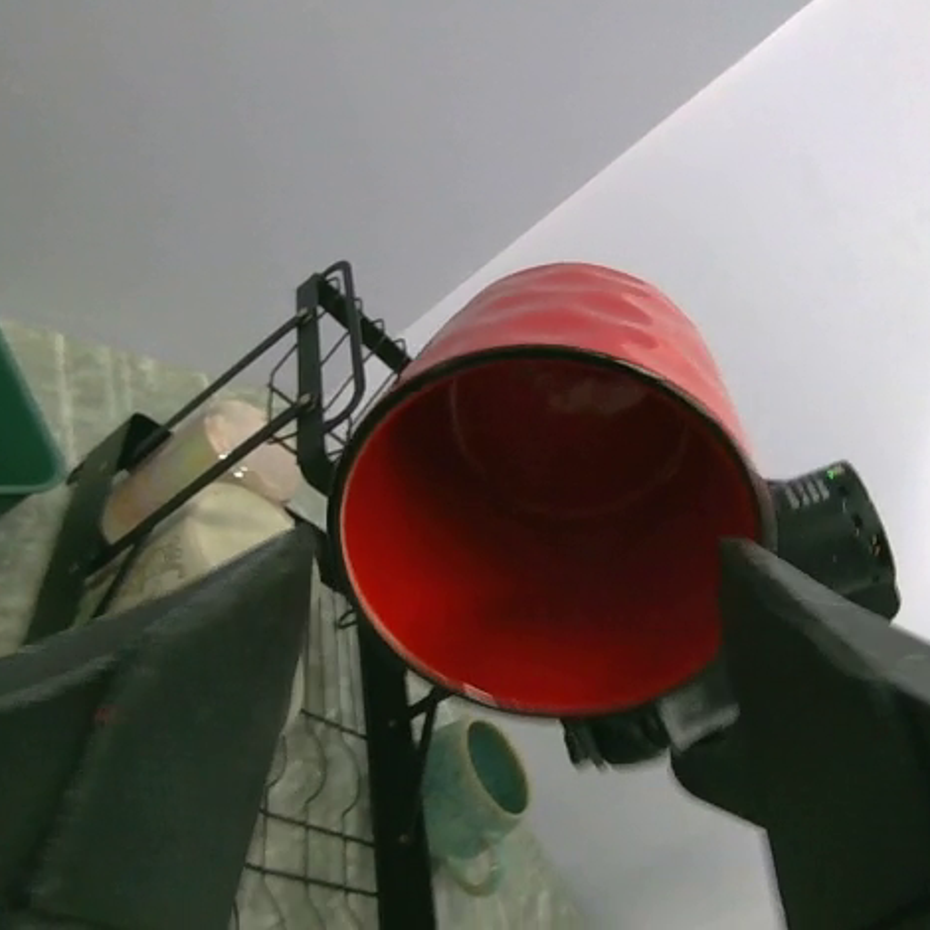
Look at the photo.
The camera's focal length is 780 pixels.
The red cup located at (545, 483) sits 6.3 centimetres from the gripper's fingertips.
